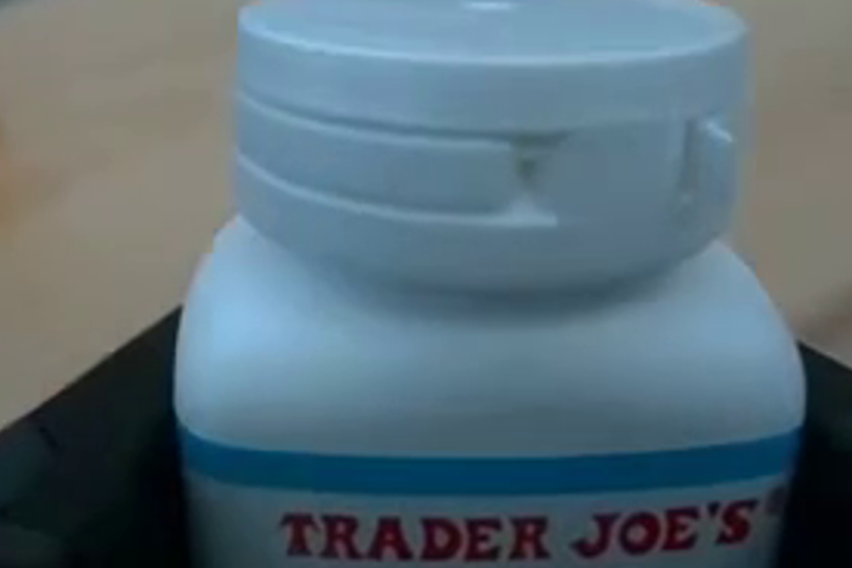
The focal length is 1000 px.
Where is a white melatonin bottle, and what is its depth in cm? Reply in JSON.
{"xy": [492, 353], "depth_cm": 6.5}
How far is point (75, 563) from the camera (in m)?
0.060
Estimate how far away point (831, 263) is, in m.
0.199
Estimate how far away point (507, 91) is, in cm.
6.2
